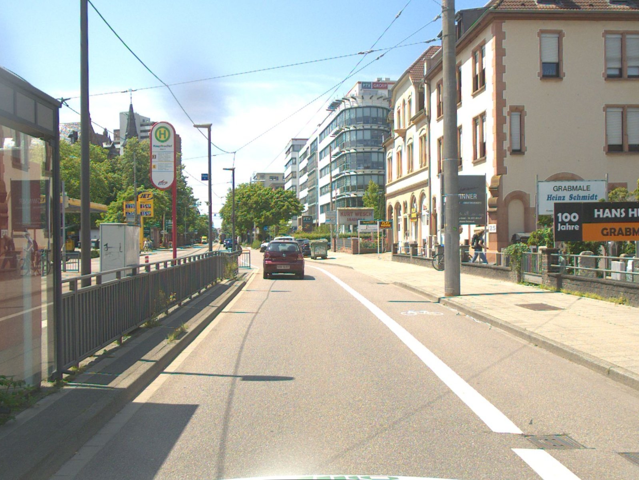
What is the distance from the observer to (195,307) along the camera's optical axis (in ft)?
42.9

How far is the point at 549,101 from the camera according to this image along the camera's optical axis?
30468mm

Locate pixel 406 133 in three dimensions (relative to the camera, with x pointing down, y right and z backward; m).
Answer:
(-7.76, 6.66, -49.33)

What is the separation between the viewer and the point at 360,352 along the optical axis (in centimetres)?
888

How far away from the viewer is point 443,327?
37.4ft

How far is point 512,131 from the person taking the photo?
100 ft

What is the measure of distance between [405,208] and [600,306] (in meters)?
38.1

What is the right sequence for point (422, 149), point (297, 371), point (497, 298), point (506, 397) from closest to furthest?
point (506, 397), point (297, 371), point (497, 298), point (422, 149)

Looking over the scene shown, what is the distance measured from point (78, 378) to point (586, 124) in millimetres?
29265

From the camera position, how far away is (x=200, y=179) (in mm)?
19288

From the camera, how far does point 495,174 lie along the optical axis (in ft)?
100

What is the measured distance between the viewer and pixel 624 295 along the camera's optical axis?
13290 mm

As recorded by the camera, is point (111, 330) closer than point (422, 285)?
Yes

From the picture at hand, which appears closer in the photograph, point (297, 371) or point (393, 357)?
point (297, 371)

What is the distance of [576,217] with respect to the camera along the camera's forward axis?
17437mm

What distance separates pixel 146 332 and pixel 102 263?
1.20 metres

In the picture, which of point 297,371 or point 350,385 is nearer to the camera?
point 350,385

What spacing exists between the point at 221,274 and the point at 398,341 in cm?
1163

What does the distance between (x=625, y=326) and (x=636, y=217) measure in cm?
805

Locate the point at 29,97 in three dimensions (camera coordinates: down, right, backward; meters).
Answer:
(-1.16, -2.48, -5.48)

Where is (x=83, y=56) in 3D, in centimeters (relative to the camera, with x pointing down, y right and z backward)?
(-204, -275, -749)

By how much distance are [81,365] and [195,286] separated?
830cm

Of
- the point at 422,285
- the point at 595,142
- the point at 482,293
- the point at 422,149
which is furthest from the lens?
the point at 422,149
